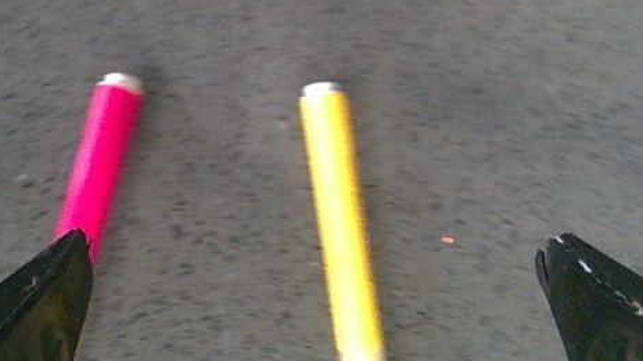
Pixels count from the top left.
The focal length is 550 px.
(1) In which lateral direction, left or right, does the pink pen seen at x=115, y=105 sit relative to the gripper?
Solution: left
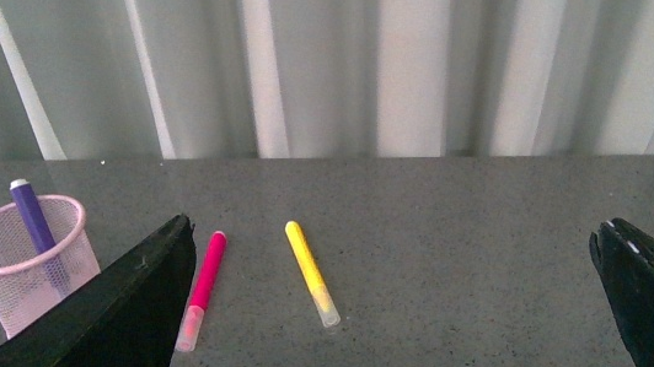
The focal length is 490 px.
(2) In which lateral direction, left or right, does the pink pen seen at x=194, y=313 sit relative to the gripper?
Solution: left
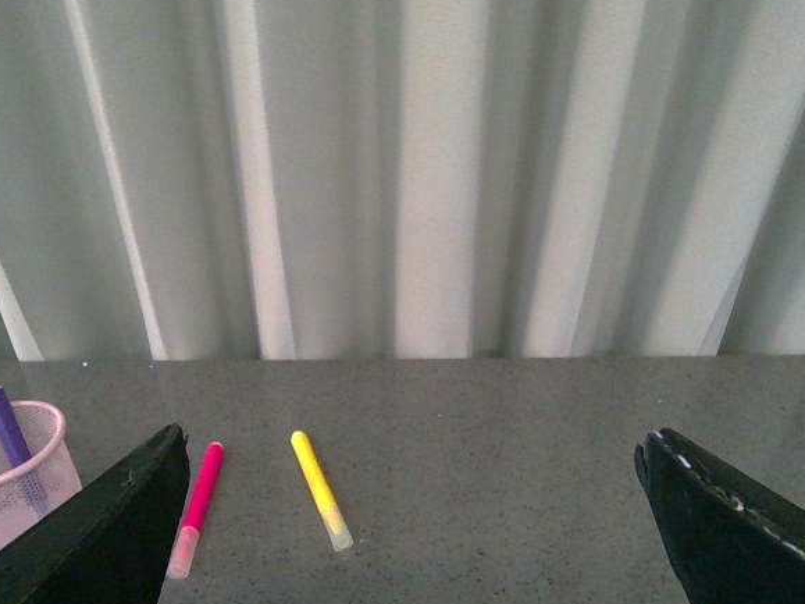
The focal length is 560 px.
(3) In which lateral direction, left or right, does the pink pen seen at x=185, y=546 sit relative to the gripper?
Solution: left
